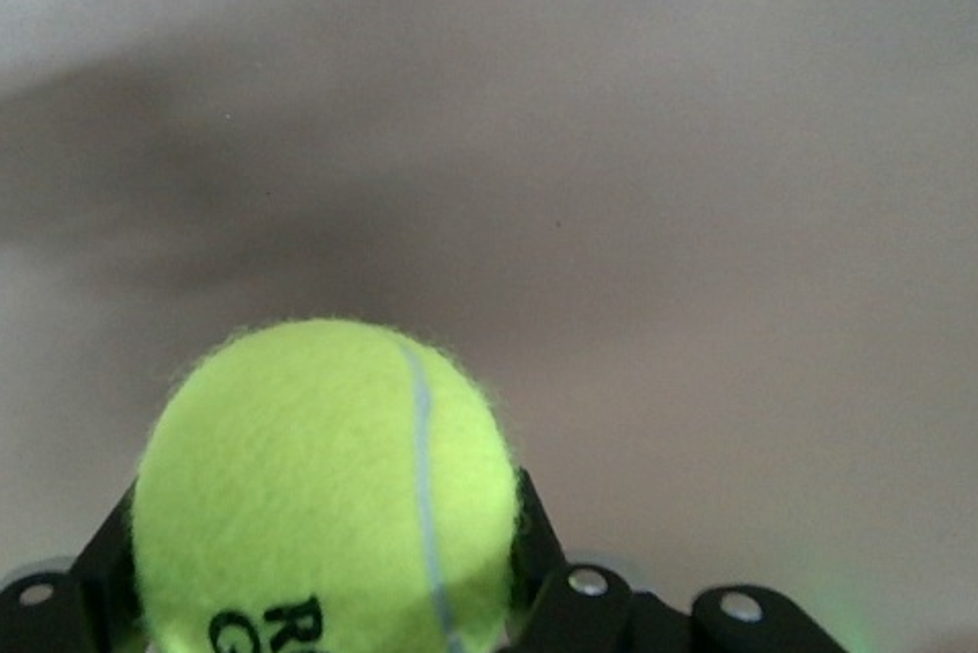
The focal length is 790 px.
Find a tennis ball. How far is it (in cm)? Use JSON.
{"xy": [324, 506], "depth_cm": 10.5}
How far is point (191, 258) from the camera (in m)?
0.451
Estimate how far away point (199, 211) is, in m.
0.436
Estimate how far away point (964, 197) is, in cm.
37.1
